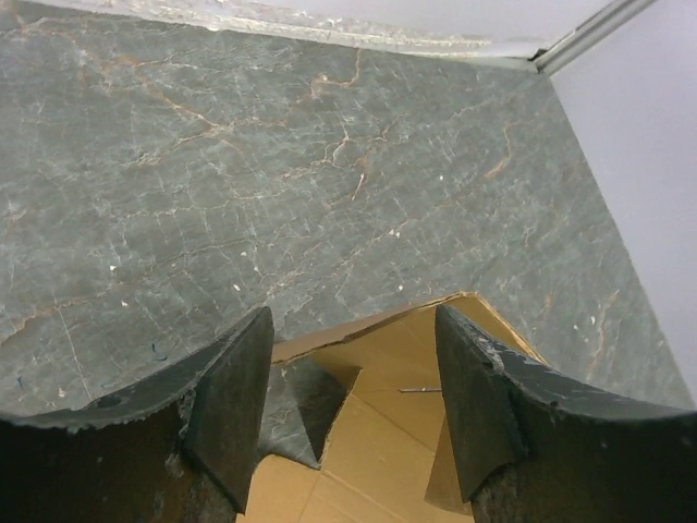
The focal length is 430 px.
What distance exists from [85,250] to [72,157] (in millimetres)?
63

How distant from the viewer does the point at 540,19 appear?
61.0cm

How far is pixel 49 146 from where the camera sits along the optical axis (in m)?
0.264

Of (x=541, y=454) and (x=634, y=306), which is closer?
(x=541, y=454)

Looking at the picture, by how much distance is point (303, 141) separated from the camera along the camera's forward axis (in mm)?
378

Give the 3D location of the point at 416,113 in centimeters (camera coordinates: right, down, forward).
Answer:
(6.9, -16.6, 48.0)

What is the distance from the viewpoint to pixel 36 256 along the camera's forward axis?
0.798 ft

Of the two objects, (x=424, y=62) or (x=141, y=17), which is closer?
(x=141, y=17)

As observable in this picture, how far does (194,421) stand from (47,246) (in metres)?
0.232

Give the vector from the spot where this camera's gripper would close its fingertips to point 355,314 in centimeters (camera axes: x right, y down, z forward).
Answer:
(0.3, 2.5, 20.4)

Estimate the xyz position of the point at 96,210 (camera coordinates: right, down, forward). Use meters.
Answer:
(-0.165, -0.032, 0.268)

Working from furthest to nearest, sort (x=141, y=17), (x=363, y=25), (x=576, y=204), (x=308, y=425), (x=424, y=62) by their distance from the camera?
(x=576, y=204), (x=424, y=62), (x=363, y=25), (x=141, y=17), (x=308, y=425)

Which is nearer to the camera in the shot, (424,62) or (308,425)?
(308,425)

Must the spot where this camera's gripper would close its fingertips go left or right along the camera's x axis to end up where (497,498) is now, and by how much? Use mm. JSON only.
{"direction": "right", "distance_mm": 31}

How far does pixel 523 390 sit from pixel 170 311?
24.9 cm

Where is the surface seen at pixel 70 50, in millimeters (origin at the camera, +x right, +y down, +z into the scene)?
(-196, -144, 289)

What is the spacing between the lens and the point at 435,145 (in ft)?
1.582

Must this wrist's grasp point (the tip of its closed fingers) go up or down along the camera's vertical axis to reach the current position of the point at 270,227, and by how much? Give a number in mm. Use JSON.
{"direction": "up", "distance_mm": 46}

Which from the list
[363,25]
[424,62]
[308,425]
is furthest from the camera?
[424,62]

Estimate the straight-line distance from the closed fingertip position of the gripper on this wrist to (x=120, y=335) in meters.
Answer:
0.177

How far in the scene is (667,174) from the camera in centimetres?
65.0

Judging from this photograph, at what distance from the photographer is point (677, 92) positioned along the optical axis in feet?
2.038

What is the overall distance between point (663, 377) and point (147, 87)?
2.432 ft

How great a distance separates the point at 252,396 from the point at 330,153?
306 millimetres

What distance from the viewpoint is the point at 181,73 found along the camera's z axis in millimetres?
331

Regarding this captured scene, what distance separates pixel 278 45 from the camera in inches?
15.64

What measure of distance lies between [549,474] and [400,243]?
0.348 m
